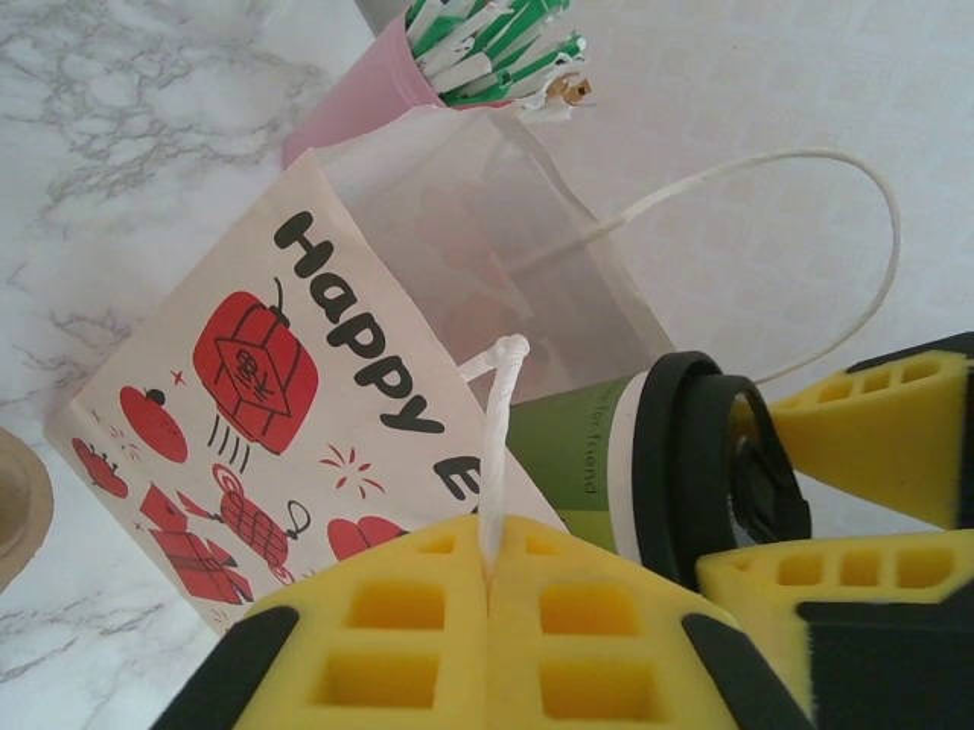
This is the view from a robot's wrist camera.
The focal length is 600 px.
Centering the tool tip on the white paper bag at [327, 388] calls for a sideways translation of 4.7 cm to the left.
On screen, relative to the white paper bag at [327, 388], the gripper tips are lower.
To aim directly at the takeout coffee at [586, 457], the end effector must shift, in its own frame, down.
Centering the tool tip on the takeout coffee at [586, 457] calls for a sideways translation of 2.8 cm to the right.
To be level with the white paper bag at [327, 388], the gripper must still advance 7.5 cm.
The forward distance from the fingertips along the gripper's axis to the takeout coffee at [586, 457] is 7.1 cm.
